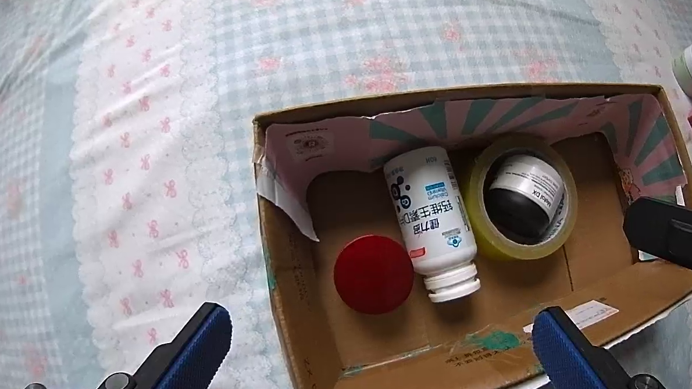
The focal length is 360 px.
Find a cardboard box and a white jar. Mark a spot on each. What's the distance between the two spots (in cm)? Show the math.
Cardboard box: pixel (420, 357), depth ≈ 23.9 cm
White jar: pixel (439, 242), depth ≈ 23.6 cm
Difference in the image plane ≈ 8.5 cm
Depth difference = 23.9 − 23.6 = 0.3 cm
Total distance = √(difference in the image plane² + depth difference²) = √(8.5² + 0.3²) = 8.5 cm
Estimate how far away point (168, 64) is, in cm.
28.6
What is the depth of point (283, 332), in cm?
16.8
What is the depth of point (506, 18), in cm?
32.3
